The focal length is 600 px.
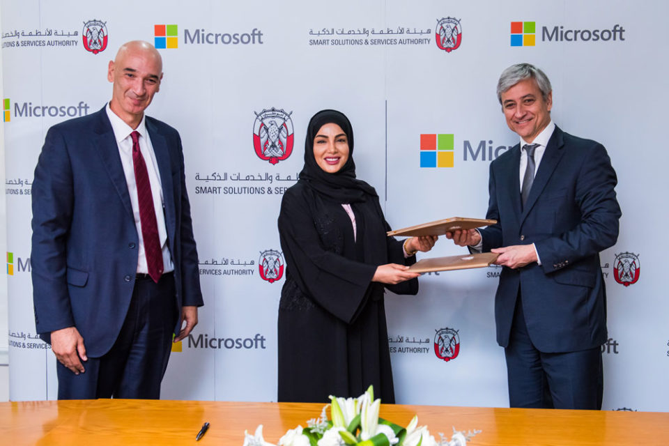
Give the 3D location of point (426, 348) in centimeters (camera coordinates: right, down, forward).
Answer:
(52, 71, 342)

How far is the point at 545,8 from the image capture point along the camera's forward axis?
10.6ft

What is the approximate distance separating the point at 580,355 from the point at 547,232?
53cm

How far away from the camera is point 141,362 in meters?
2.42

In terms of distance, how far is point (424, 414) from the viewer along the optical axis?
5.41 feet

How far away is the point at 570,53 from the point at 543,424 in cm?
232

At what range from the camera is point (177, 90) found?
3371 millimetres

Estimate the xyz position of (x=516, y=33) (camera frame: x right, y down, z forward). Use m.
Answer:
(0.98, -1.02, 3.26)

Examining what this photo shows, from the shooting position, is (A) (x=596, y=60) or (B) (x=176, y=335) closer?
(B) (x=176, y=335)

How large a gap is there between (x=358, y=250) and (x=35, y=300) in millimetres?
1299

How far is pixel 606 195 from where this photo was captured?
98.1 inches

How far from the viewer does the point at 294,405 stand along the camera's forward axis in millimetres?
1732

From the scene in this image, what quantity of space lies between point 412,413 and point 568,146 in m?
1.50

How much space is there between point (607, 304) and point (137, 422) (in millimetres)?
2698

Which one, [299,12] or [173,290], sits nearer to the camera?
[173,290]

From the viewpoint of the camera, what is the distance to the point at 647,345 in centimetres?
332

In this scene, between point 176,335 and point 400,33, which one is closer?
point 176,335

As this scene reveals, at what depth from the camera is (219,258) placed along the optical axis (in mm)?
3430

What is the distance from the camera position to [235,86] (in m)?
3.36

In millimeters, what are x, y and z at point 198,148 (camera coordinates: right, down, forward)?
(-765, -423, 3391)

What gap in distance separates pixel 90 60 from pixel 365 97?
5.09 feet
